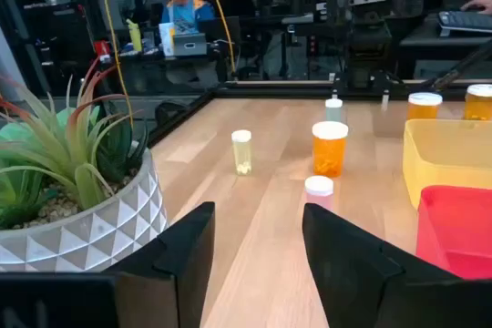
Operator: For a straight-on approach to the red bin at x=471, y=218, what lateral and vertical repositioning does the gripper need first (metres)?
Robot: right: 0.198 / down: 0.074
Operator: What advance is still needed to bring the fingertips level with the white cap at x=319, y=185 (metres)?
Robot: 0.168
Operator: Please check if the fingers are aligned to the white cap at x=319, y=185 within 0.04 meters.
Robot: no
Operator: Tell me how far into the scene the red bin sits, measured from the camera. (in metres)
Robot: 0.256
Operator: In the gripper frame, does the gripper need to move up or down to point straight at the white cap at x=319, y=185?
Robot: down
